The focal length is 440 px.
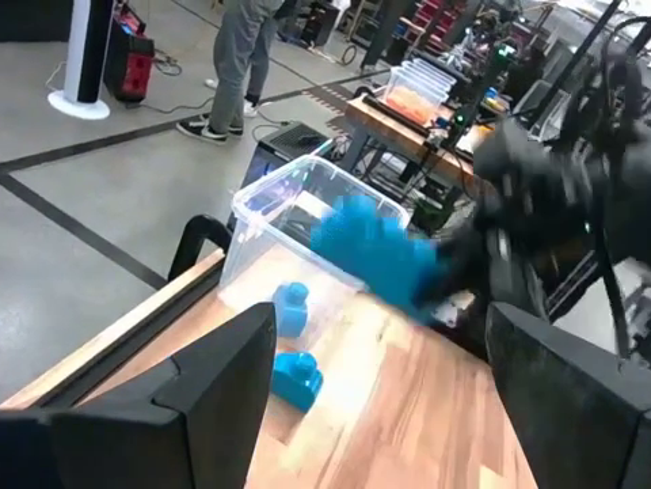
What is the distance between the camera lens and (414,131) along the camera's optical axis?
5.732 feet

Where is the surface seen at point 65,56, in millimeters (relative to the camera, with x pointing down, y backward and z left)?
(-1234, -2953, 1703)

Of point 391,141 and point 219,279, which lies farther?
point 391,141

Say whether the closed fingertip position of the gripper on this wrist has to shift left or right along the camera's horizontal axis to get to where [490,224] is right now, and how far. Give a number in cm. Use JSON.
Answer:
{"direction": "right", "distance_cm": 10.4}

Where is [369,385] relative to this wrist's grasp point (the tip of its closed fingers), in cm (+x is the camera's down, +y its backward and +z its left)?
(16.3, -46.0, -4.3)

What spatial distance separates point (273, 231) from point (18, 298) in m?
1.366

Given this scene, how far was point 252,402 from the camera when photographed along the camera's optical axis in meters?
0.087

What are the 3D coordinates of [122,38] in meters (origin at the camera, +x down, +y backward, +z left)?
(-1.220, -2.657, 1.201)

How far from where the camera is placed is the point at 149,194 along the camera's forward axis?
7.169ft

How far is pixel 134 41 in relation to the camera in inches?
103.31

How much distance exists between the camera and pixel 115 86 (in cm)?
278.4

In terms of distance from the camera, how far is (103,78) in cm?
282.3

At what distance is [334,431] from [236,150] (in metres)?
2.693

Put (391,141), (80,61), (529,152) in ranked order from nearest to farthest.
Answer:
(529,152) < (391,141) < (80,61)

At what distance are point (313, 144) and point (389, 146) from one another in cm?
49.9

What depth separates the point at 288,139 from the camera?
200.4 centimetres

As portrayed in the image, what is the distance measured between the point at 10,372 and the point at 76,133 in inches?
58.23

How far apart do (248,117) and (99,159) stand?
137.3 cm

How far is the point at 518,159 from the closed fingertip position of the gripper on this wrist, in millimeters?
215

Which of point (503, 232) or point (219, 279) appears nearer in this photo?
point (503, 232)

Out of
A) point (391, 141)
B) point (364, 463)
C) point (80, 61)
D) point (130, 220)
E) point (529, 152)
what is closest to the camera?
point (529, 152)

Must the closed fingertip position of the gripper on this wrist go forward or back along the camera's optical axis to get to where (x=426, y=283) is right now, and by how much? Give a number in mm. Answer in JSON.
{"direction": "forward", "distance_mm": 240}

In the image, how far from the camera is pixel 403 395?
57.8cm

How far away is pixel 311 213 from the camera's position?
0.784m

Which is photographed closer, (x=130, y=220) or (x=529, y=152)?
(x=529, y=152)

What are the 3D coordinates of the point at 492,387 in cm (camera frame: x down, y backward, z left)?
(22.3, -66.8, -26.1)

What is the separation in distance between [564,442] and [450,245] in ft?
0.924
